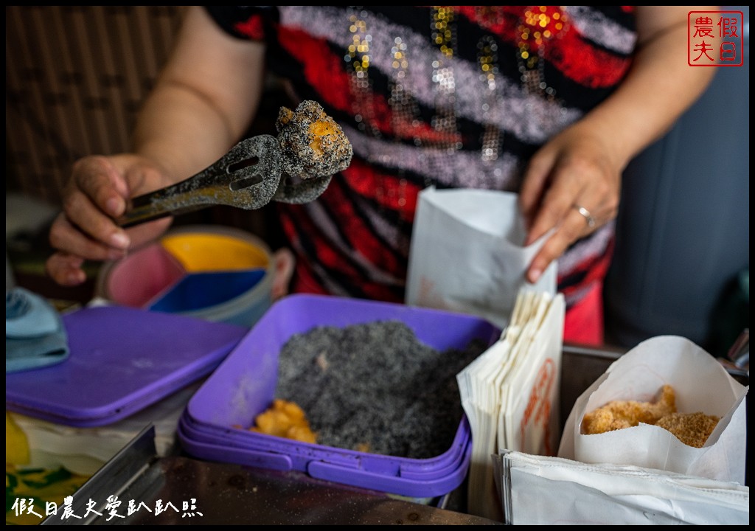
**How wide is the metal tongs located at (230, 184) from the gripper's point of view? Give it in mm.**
Something like 38 mm.

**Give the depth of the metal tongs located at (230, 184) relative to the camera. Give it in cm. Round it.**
Approximately 71 cm.

